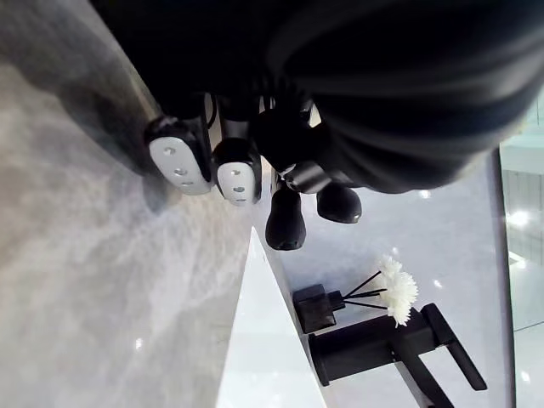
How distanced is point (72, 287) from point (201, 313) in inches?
2.49

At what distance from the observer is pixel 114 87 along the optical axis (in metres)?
0.096

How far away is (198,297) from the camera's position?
4.56 inches

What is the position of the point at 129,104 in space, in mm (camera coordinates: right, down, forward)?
(-60, -43, 103)

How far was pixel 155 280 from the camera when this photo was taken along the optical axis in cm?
9.1

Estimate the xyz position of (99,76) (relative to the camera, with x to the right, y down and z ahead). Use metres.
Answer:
(-0.063, -0.048, 0.090)

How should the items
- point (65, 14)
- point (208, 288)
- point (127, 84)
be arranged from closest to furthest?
point (65, 14), point (127, 84), point (208, 288)

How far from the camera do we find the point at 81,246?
0.216ft

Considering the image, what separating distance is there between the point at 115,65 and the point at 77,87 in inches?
1.17

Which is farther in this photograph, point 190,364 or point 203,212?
point 203,212

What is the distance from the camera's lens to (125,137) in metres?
0.095

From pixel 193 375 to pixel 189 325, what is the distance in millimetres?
19

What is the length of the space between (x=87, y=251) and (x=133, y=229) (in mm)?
19

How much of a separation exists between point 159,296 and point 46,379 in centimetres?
4.0

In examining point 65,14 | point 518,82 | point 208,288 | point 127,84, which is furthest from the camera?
point 208,288

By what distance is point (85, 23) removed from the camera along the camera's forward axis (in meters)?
0.090

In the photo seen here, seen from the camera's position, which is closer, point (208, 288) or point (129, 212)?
point (129, 212)

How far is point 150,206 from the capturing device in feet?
0.321

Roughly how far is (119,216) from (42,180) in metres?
0.024

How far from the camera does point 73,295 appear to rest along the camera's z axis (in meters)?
0.060

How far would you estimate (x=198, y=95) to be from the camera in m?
0.081

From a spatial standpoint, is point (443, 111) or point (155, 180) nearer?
point (443, 111)

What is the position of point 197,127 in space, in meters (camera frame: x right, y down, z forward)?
(-0.030, -0.031, 0.092)
